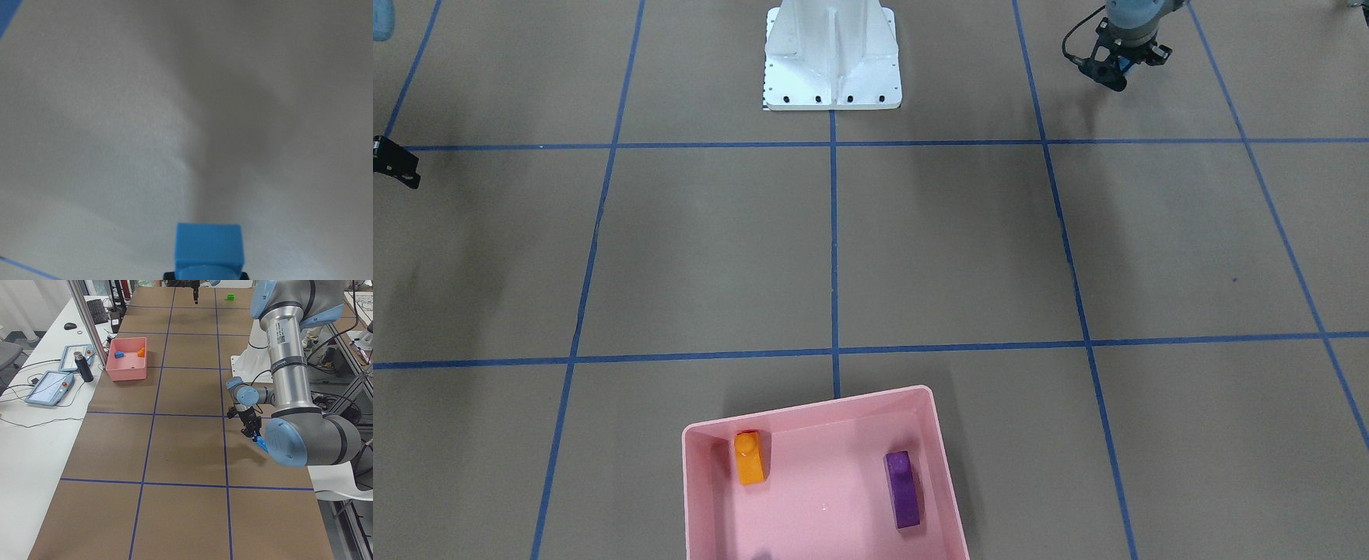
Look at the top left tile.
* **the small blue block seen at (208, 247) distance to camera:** 13 cm
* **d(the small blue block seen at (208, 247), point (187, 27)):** 10 cm
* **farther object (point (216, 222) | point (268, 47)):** point (216, 222)
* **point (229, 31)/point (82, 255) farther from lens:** point (82, 255)
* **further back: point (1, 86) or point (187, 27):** point (1, 86)
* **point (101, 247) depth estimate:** 23 cm
